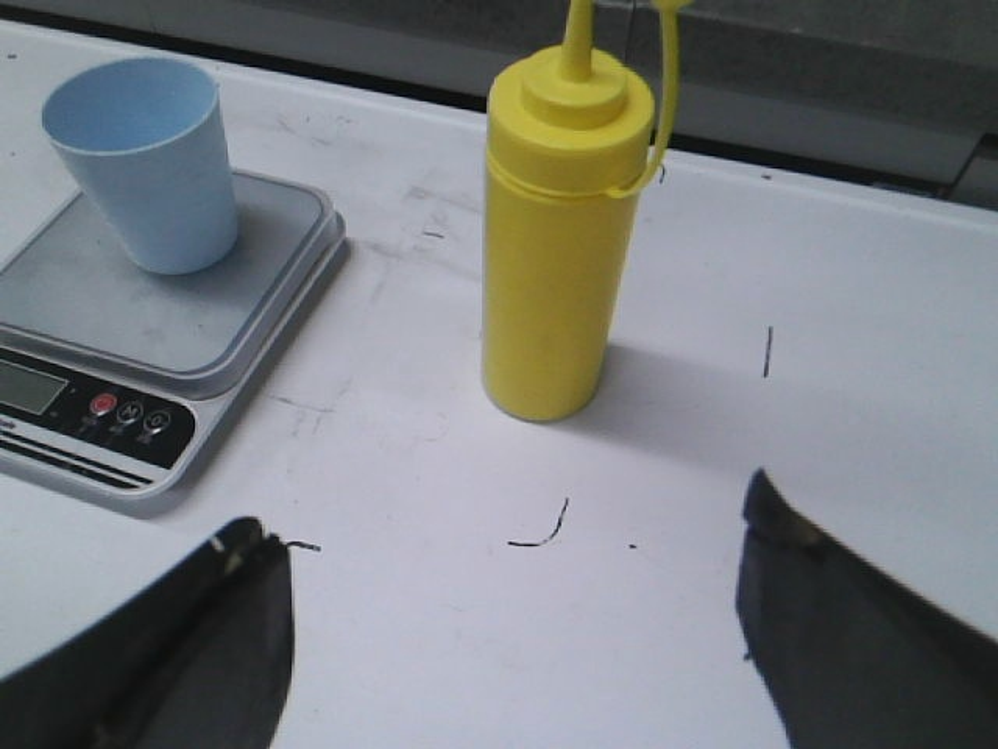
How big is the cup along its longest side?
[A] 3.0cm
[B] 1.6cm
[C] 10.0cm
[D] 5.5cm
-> C
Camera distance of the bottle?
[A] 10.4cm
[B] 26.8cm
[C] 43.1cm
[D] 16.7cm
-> B
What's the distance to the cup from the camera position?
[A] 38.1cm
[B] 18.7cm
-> A
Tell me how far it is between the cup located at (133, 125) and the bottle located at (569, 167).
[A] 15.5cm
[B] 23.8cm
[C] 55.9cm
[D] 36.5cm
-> B
